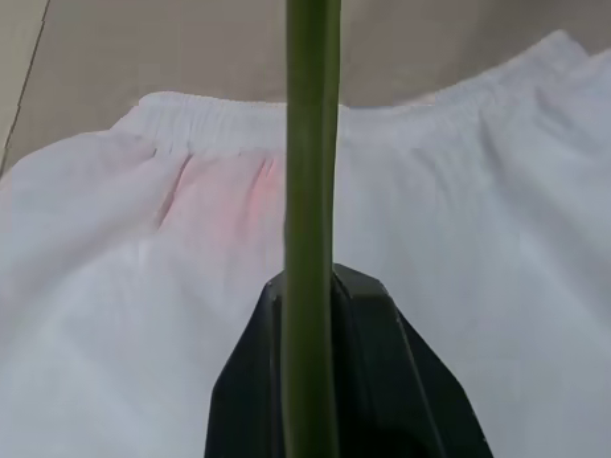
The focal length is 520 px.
In this image, the depth of the spot at pixel (41, 278) is roughly 23 centimeters.
As far as I can tell, the spot at pixel (316, 248) is 7 centimeters from the camera.
The spot at pixel (316, 248) and the spot at pixel (507, 221) are 18 centimeters apart.
In this photo, of the spot at pixel (151, 5) and the spot at pixel (448, 72), the one closer to the camera is the spot at pixel (448, 72).
The distance of the spot at pixel (151, 5) from the spot at pixel (448, 72) is about 21 centimeters.
The camera is separated from the spot at pixel (142, 241) by 24 centimeters.
Measured point to point, the spot at pixel (41, 278) and the spot at pixel (65, 448) are 8 centimeters apart.
Measured from the camera, the spot at pixel (507, 221) is 23 centimeters away.
